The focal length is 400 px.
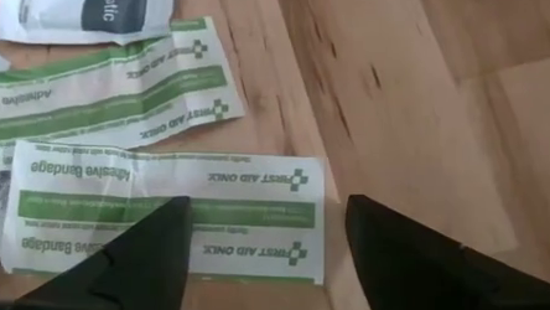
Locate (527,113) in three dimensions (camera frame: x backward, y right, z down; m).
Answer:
(-0.104, 0.061, -0.010)

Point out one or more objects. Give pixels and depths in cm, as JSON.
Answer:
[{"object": "bandage strip", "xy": [167, 211], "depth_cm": 8.8}]

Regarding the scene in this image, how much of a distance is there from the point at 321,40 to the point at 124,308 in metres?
0.074

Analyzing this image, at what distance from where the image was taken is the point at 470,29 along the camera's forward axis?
105 mm

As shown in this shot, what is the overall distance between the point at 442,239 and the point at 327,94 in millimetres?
40

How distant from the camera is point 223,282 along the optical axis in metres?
0.089

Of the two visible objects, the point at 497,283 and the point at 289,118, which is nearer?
the point at 497,283

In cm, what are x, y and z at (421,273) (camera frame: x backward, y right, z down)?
(-7.5, 2.6, 2.1)

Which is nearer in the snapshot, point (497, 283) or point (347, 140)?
point (497, 283)

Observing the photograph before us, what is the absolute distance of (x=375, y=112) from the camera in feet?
0.323

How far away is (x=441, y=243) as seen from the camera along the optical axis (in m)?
0.080

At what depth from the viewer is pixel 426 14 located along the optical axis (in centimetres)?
10.4

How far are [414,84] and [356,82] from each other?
1.4cm

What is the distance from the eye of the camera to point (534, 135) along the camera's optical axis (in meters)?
0.103

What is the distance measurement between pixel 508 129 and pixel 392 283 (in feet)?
0.160

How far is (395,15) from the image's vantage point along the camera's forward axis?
4.05 inches

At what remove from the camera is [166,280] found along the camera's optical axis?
7.9 centimetres

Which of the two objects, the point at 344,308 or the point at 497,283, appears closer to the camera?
the point at 497,283
